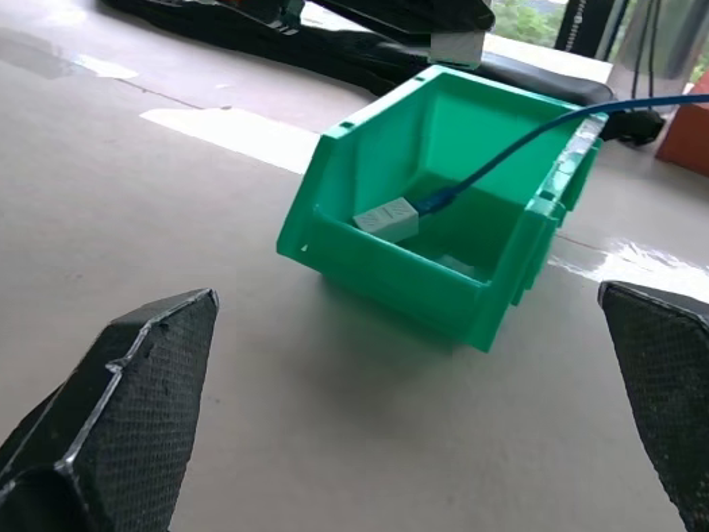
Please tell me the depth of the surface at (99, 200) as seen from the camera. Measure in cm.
About 34.9 cm.
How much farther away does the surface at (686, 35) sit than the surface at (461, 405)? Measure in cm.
About 20.3 cm.
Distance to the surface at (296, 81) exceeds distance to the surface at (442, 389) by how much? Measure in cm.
About 25.5 cm.
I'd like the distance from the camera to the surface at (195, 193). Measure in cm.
About 36.4 cm.
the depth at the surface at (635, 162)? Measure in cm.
About 45.1 cm.
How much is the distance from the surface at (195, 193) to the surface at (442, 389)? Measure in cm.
About 21.5 cm.
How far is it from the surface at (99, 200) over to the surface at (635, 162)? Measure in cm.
About 42.5 cm.
